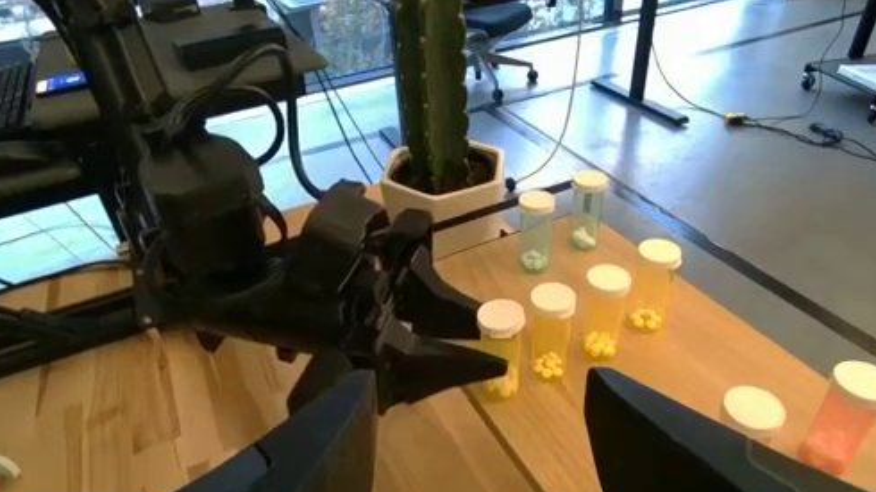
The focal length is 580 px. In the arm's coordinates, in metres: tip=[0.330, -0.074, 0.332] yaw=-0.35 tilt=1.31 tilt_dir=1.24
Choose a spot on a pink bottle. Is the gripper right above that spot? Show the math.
Pink bottle: pixel (862, 392)
Going straight down, the gripper lands: below the picture
Gap right in the picture ≈ 0.182 m
Gap up in the picture ≈ 0.114 m
Picture right, in the arm's axes = (cos(yaw), sin(yaw)) = (cos(-0.35), sin(-0.35)) = (0.939, -0.343)
Picture up, in the arm's axes = (-sin(yaw), cos(yaw)) = (0.343, 0.939)
Move = gap right * picture right + gap up * picture up = 0.182 * (0.939, -0.343) + 0.114 * (0.343, 0.939) = (0.210, 0.045) m
New position = tip + move = (0.330, -0.074) + (0.210, 0.045) = (0.540, -0.029) m
Length of the move = sqrt(0.210^2 + 0.045^2) = 0.215 m
Lined up (within 0.02 m)? 0.215 >= 0.02, so no
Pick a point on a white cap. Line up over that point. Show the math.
White cap: pixel (501, 317)
Going straight down, the gripper lands: below the picture
Gap right in the picture ≈ 0.018 m
Gap up in the picture ≈ 0.183 m
Picture right, in the arm's axes = (cos(yaw), sin(yaw)) = (cos(-0.35), sin(-0.35)) = (0.939, -0.343)
Picture up, in the arm's axes = (-sin(yaw), cos(yaw)) = (0.343, 0.939)
Move = gap right * picture right + gap up * picture up = 0.018 * (0.939, -0.343) + 0.183 * (0.343, 0.939) = (0.080, 0.166) m
New position = tip + move = (0.330, -0.074) + (0.080, 0.166) = (0.410, 0.092) m
Length of the move = sqrt(0.080^2 + 0.166^2) = 0.184 m
Lined up already (within 0.02 m)? 0.184 >= 0.02, so no
